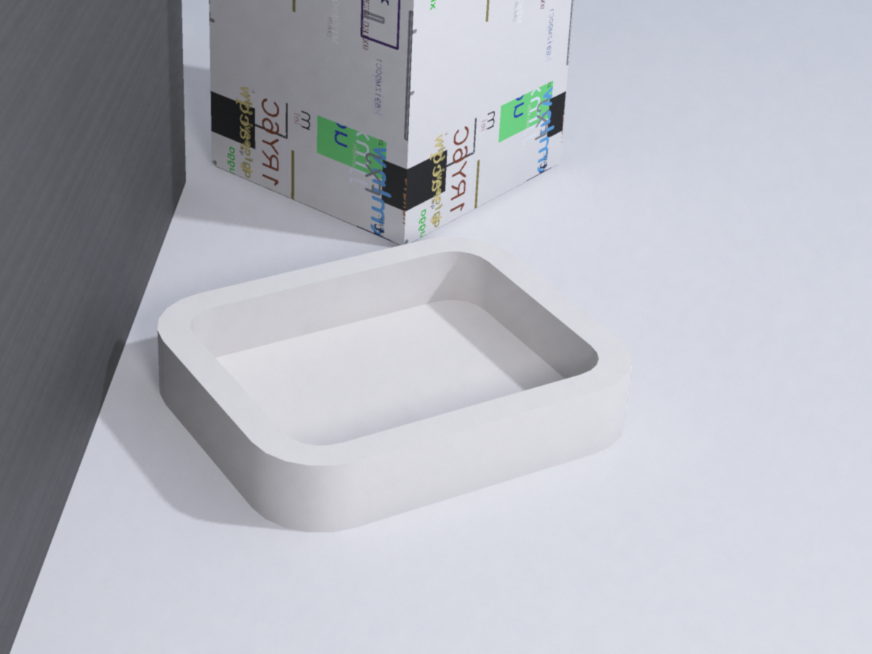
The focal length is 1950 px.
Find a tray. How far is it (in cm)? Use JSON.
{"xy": [389, 373], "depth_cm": 44.9}
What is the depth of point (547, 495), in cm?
41.6
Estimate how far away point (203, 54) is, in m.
0.614
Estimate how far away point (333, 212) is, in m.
0.520
